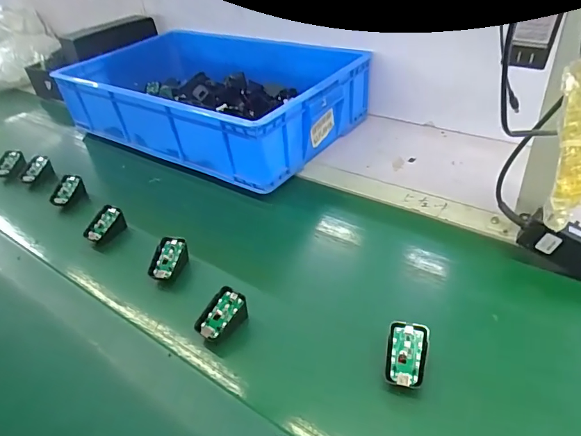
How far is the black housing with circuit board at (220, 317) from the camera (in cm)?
56.5
